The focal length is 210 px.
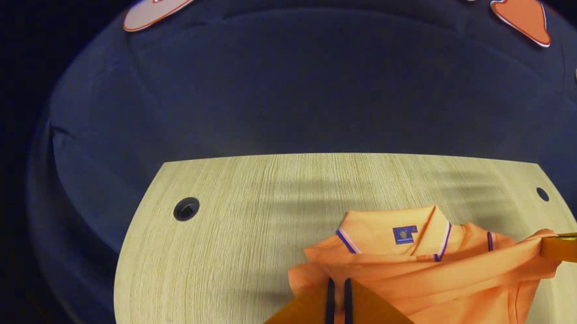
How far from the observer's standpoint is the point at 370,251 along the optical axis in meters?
0.23

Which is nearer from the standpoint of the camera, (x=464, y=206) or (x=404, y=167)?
(x=464, y=206)

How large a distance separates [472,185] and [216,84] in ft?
1.72

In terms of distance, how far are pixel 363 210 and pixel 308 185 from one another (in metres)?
0.11

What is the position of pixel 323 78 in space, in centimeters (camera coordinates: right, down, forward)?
(4.4, -14.4, 28.9)

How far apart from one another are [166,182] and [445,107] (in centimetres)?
57.1

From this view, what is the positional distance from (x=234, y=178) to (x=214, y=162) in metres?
0.08

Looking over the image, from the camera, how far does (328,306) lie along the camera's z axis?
0.09 metres

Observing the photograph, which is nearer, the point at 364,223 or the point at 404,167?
the point at 364,223

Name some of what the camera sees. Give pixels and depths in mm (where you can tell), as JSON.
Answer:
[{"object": "shirt", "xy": [444, 274]}, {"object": "table", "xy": [234, 242], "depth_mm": 283}]

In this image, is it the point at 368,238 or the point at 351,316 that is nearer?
the point at 351,316

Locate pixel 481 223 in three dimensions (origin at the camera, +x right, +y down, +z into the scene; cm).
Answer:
(32.7, 10.9, 22.9)

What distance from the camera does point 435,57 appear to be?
0.20m

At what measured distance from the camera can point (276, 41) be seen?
252 mm

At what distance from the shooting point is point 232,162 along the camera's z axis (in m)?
0.43

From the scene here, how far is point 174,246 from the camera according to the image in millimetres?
286

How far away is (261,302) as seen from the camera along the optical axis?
20.6cm

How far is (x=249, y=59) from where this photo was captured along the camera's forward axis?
0.904ft
